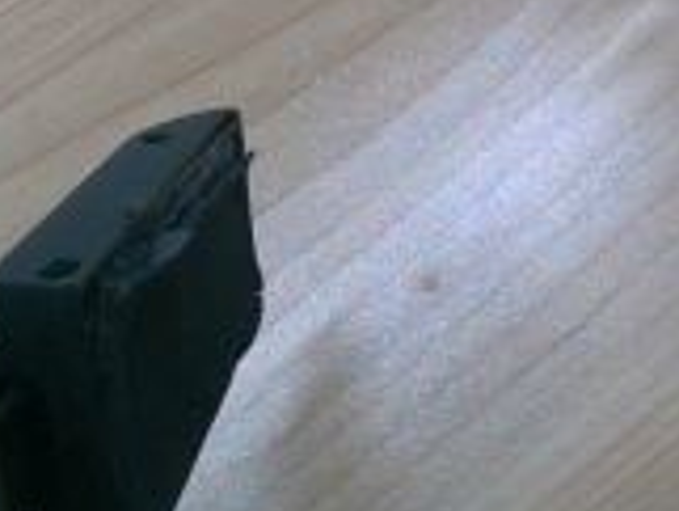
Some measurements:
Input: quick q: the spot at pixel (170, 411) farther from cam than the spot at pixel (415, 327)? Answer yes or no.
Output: No
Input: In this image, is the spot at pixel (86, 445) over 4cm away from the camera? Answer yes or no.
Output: Yes
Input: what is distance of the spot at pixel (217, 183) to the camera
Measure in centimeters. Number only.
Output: 9.8
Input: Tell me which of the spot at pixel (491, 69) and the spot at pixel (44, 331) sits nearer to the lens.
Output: spot at pixel (44, 331)
